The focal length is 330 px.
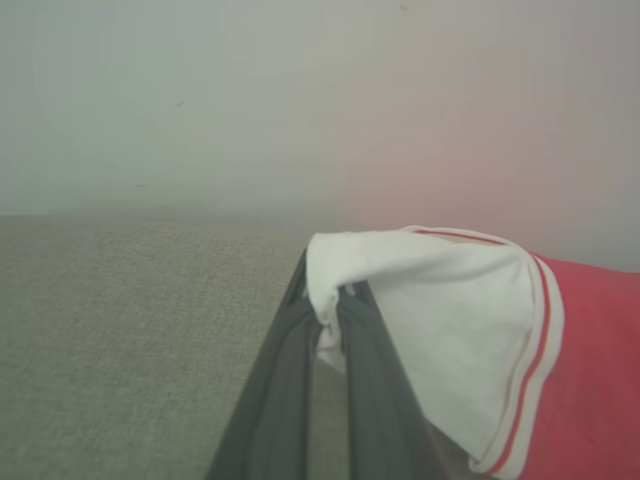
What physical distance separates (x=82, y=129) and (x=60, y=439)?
369 mm

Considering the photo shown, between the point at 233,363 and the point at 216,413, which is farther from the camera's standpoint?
the point at 233,363

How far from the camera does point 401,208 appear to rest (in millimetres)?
405

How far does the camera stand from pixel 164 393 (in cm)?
17.2

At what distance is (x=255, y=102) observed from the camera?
1.146 feet

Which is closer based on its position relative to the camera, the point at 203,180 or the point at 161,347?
the point at 161,347

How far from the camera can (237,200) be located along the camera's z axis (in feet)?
1.41

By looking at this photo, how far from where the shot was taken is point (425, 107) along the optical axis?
32.8cm

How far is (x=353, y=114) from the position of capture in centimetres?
34.3

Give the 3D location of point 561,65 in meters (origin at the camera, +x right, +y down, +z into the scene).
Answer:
(0.232, -0.169, 0.287)

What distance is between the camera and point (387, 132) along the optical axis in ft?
1.15

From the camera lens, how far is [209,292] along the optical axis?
23.2 centimetres

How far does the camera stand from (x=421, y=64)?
304 mm

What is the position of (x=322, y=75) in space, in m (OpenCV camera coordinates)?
(0.002, -0.166, 0.323)

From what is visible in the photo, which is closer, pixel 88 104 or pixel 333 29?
pixel 333 29

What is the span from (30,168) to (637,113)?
2.388ft

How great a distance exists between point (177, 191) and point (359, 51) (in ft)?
0.92

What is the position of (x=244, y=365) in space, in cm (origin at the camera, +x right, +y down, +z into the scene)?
(-4.2, 7.0, 18.9)

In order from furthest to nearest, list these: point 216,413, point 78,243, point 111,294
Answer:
point 78,243, point 111,294, point 216,413

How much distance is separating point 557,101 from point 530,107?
26mm

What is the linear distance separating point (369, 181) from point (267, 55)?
0.17 metres

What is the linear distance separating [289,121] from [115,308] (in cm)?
24.4

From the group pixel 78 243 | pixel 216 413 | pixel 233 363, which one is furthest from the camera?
pixel 78 243
